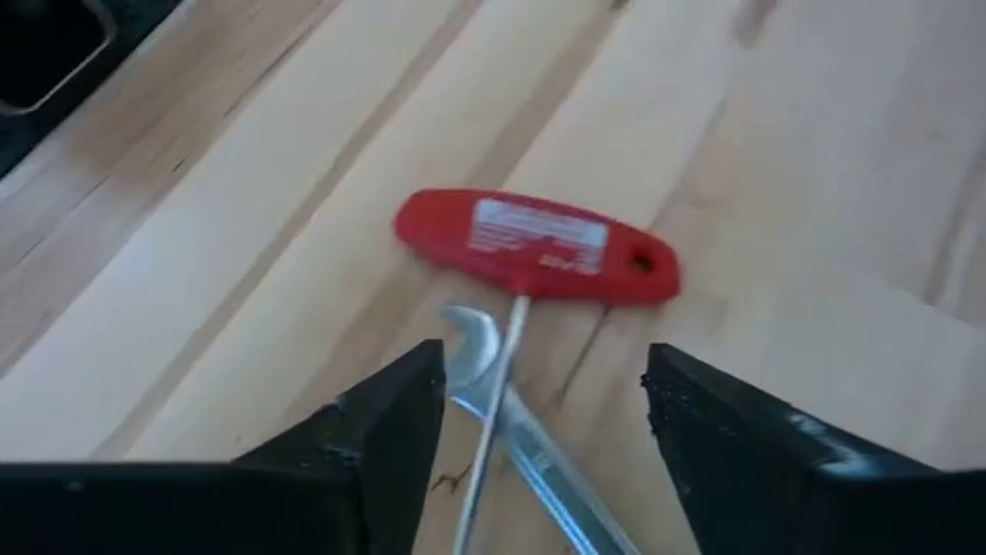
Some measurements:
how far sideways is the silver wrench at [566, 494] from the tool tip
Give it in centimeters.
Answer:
right by 0.6
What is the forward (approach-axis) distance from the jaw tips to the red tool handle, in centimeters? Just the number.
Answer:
2.9
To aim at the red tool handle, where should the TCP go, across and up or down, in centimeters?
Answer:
right by 0.3 / up by 1.8
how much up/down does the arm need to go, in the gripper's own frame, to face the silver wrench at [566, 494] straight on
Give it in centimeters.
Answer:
down by 3.6
